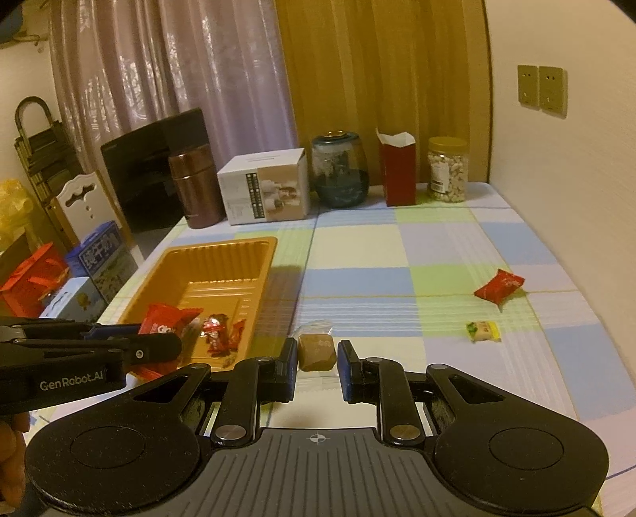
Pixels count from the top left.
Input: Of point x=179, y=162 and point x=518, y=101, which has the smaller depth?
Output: Point x=518, y=101
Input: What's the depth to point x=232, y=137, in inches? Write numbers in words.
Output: Fifty-nine inches
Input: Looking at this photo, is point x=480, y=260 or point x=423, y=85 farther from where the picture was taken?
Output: Point x=423, y=85
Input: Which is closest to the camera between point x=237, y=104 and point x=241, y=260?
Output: Point x=241, y=260
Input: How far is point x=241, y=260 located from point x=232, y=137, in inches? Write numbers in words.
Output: Fifty-one inches
